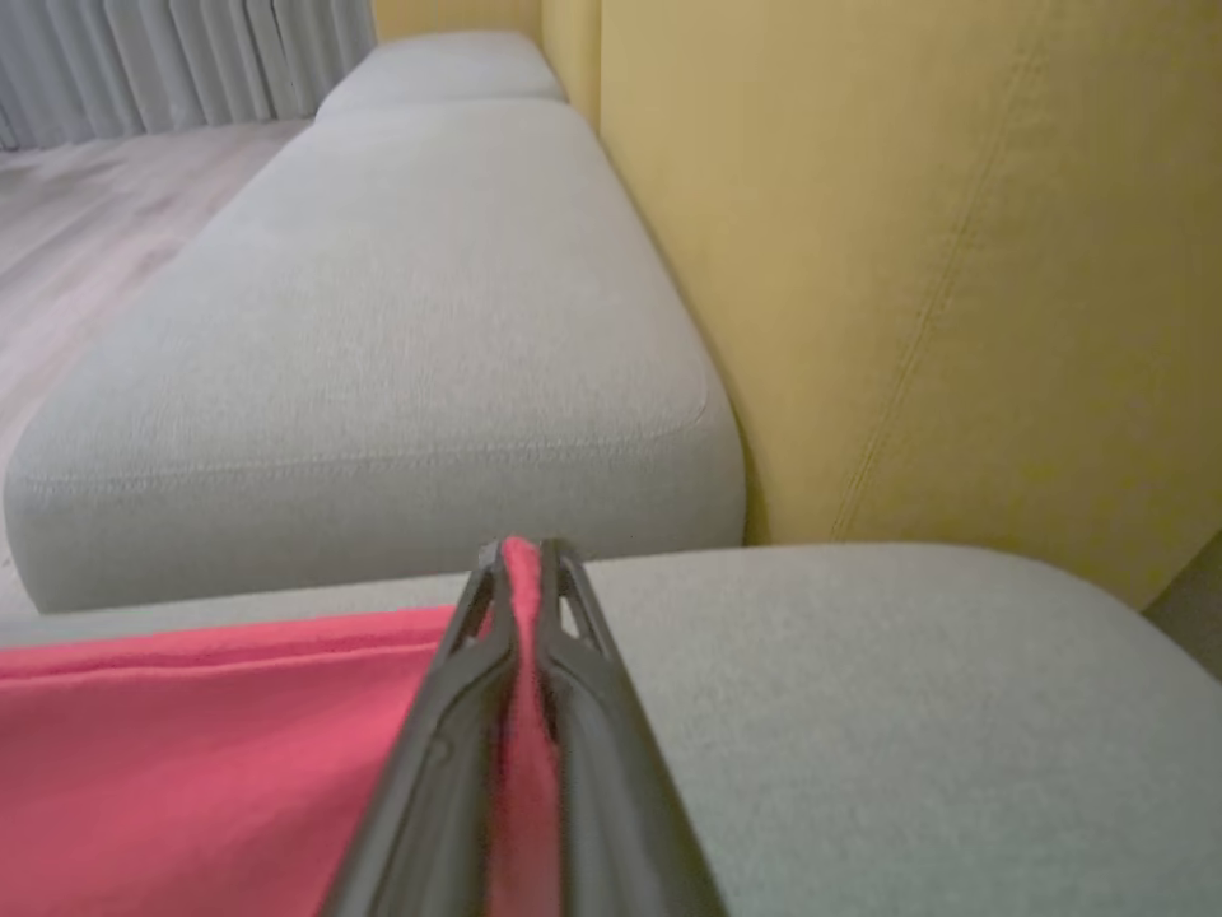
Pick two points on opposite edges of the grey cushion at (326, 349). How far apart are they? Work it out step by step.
Actual size ≈ 50.4 cm
Endpoints: (69, 375), (687, 315)
Size in pixels = √((687 - 69)² + (375 - 315)²) = 621 px
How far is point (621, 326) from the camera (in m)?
0.50
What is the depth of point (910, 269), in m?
0.31
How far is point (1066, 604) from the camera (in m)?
0.28
